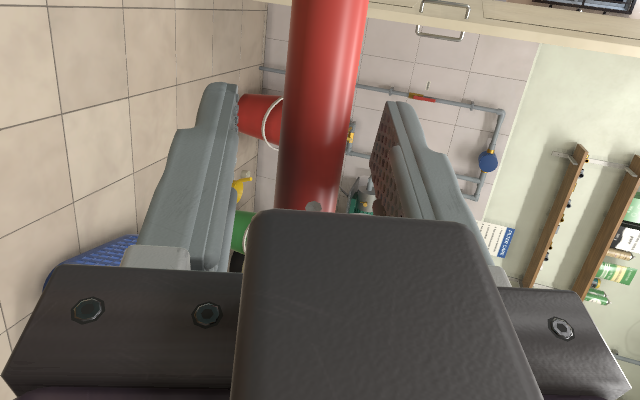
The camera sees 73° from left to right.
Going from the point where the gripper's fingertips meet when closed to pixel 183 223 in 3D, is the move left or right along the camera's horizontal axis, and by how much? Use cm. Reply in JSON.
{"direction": "left", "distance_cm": 2.5}

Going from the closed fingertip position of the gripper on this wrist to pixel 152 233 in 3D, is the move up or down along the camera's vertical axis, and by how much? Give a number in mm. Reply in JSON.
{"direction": "down", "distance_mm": 34}

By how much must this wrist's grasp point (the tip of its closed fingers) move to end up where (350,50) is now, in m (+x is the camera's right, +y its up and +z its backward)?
(0.013, 0.015, 0.035)

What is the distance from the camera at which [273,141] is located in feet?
7.988

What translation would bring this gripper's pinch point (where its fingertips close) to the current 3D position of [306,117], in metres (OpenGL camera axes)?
(0.000, -0.003, 0.030)

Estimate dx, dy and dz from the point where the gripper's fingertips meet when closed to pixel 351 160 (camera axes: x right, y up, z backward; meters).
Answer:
(0.204, 0.224, -2.569)

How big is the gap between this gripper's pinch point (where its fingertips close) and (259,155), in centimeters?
278.7

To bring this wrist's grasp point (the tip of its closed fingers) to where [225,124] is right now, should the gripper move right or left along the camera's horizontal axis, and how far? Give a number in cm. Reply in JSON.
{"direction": "left", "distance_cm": 2.3}

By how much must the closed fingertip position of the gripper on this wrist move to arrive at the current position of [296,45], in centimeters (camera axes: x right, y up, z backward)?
(-0.2, 1.7, 3.5)

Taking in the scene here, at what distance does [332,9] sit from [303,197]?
0.183 feet

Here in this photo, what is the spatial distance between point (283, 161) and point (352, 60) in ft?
0.122

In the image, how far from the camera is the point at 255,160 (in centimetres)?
289.1

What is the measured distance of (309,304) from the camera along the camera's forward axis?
1.82 inches

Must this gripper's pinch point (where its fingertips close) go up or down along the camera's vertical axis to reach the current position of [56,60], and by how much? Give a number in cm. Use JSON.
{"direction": "up", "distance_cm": 37.5}

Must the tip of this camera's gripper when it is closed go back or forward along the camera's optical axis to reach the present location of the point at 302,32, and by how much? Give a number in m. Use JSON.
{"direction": "back", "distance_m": 0.038}

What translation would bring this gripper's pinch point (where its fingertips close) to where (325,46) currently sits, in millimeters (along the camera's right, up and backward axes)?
(6, 15, 38)

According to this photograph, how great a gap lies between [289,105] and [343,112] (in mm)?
16

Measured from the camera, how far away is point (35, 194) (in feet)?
4.187

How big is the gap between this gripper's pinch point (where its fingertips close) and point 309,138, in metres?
0.028

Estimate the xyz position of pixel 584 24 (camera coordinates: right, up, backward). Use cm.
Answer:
(101.0, 67.0, -163.9)
